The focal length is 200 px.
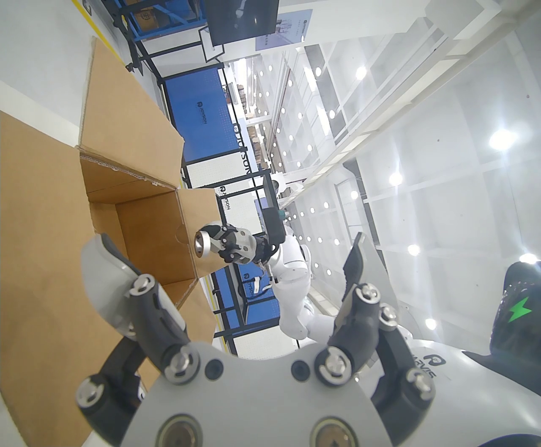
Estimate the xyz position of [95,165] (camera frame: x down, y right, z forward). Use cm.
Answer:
(-7.3, -19.5, 23.3)

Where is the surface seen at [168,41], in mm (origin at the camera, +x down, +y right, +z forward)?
(-2601, -1266, 2670)

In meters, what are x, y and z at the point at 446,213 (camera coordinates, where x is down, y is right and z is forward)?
(-0.252, 3.503, 3.582)

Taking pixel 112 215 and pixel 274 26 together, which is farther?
pixel 274 26

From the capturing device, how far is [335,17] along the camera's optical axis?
2712 millimetres

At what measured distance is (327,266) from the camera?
6344 millimetres

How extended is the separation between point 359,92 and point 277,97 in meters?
2.101

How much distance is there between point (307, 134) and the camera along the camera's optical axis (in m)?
6.032

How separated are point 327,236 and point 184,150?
496.2 cm

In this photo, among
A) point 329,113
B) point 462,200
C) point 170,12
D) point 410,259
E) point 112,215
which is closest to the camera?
point 112,215

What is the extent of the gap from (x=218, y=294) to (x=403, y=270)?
414.3 centimetres

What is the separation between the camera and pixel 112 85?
0.221 meters

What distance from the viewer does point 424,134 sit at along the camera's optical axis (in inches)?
144.19

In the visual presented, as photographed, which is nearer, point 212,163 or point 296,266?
point 296,266

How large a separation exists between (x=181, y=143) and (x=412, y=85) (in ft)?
15.397

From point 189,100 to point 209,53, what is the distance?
785 mm

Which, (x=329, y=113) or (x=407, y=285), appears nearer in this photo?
(x=407, y=285)

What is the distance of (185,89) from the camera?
318.0 cm

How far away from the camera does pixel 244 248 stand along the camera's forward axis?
1.355ft

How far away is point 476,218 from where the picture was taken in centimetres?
317.6

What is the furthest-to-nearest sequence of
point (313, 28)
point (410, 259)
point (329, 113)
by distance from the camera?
point (329, 113), point (410, 259), point (313, 28)

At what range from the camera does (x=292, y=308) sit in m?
0.529

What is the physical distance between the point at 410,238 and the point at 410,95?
281.0 cm
